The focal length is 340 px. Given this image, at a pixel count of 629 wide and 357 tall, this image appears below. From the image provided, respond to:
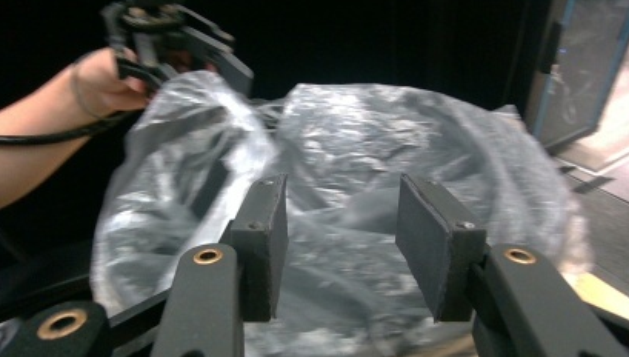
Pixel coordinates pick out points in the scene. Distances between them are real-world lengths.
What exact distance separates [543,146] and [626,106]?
910mm

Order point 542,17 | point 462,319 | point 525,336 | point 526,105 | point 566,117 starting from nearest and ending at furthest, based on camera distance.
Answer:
point 525,336 < point 462,319 < point 542,17 < point 526,105 < point 566,117

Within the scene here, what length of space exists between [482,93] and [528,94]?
17.1 cm

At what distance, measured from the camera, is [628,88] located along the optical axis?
2.169m

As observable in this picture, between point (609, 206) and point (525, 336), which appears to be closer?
point (525, 336)

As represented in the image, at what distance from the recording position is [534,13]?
1.161m

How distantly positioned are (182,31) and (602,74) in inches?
76.95

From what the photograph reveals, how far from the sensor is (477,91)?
4.712 feet

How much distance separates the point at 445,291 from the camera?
0.077 meters

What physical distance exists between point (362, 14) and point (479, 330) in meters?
1.410

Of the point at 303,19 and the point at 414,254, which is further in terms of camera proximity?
the point at 303,19

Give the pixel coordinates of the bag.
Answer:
(376, 142)

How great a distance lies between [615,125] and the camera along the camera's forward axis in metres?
1.843

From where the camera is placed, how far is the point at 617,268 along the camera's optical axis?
1.135 meters

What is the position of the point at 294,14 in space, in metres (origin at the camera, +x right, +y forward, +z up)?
(-0.070, 1.185, 0.582)

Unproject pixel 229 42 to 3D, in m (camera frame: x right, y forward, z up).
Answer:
(-0.080, 0.315, 0.128)

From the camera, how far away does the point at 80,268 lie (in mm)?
455

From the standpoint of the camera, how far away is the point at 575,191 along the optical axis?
4.810 ft
